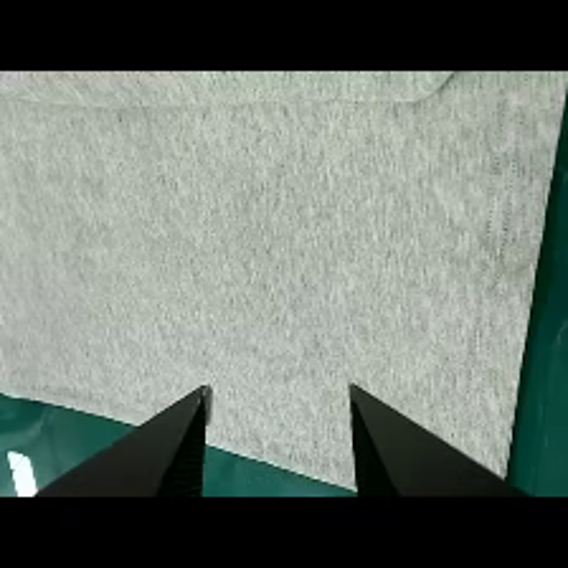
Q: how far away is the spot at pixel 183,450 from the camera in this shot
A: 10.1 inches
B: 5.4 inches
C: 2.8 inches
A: B
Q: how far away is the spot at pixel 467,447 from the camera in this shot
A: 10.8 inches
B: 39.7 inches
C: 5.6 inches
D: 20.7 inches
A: A
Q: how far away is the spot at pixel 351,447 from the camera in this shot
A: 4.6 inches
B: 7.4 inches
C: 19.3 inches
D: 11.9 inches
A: D
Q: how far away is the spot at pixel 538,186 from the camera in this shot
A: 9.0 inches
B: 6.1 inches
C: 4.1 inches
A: A
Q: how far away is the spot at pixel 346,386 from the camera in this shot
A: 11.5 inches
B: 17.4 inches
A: A
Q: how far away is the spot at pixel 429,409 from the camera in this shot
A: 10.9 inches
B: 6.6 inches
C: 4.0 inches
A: A
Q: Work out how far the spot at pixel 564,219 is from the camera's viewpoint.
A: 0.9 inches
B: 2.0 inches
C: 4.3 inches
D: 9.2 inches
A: D
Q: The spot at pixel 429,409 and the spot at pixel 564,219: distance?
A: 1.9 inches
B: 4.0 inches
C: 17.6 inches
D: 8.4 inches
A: B
